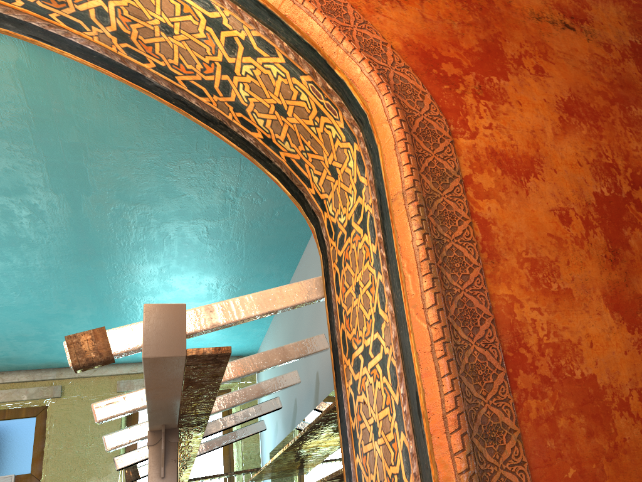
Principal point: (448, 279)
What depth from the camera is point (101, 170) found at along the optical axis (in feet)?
14.0

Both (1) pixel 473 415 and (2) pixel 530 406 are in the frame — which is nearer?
(1) pixel 473 415

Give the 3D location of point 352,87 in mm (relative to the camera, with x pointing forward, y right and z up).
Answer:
(2440, -459, 875)

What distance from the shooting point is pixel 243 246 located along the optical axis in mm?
5827

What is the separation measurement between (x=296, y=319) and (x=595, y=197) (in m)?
4.65

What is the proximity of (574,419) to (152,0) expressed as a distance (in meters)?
2.85

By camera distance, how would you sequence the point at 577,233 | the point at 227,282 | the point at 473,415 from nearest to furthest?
the point at 473,415, the point at 577,233, the point at 227,282

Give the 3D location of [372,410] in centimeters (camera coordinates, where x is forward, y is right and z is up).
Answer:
(241, -34, -59)

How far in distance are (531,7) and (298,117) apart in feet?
5.24

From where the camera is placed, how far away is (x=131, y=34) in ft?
9.40

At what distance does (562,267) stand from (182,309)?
5.85ft

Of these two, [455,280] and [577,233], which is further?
[577,233]

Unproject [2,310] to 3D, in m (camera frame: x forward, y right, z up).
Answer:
(6.04, -5.05, -0.35)

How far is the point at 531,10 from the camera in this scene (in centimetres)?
328

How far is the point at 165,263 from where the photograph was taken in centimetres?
581

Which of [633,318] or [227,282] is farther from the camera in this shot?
[227,282]

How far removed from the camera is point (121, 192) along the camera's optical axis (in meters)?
4.56

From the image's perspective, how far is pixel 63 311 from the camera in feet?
20.9

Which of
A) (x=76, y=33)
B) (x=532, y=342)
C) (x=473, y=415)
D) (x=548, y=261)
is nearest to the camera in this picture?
(x=473, y=415)

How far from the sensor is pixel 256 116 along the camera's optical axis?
9.89 feet

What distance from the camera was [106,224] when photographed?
4941 millimetres

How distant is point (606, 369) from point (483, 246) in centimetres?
77

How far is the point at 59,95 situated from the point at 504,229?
3.21 m
